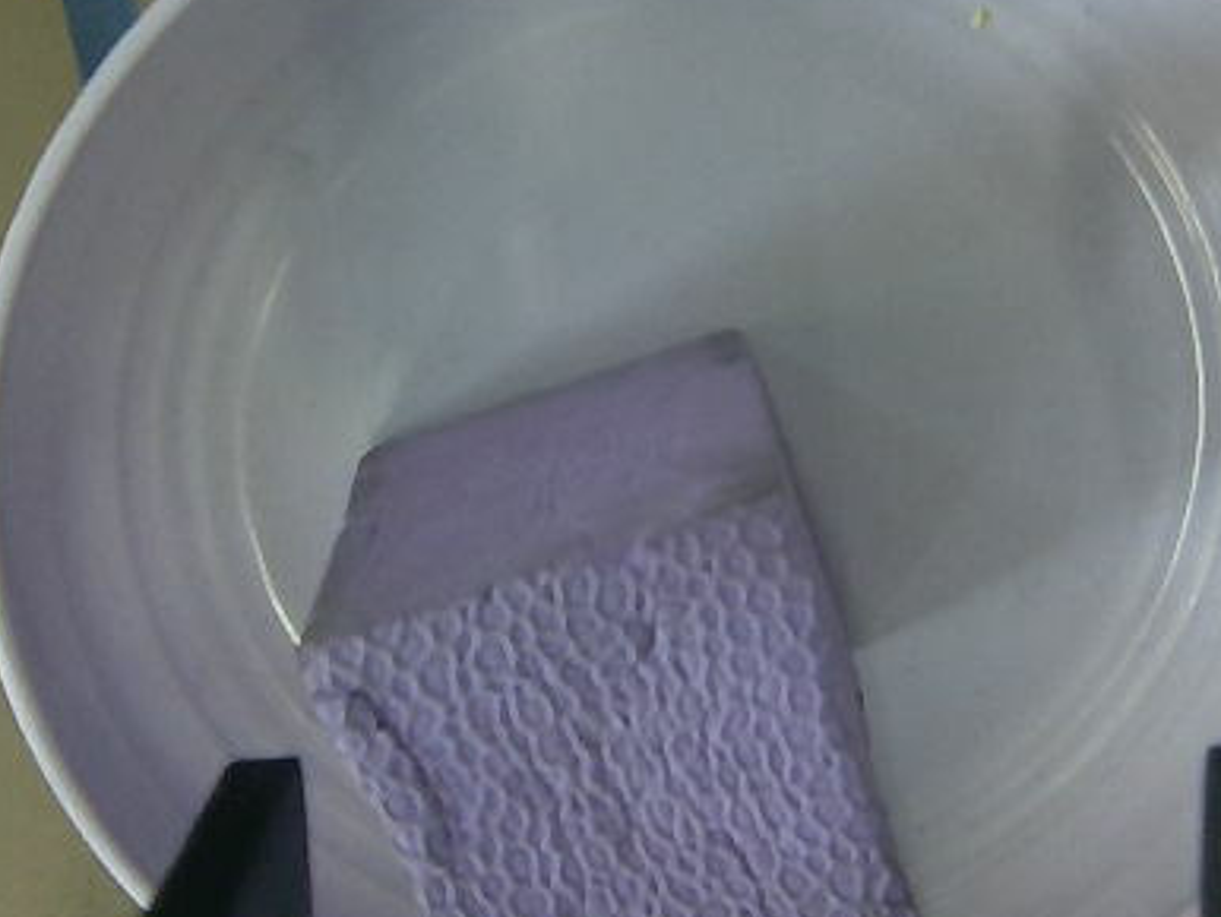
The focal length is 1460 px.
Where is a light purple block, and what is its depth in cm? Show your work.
Position in the image: (580, 659)
Endpoints: (360, 785), (838, 628)
Apparent size = sqrt((838 - 360)^2 + (785 - 628)^2) = 503 px
Actual size ≈ 5.6 cm
Depth = focal length * actual size / apparent size = 1460 * 5.6 / 503 = 16.3 cm
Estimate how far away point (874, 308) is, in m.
0.218
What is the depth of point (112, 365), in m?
0.204
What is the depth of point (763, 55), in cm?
20.7
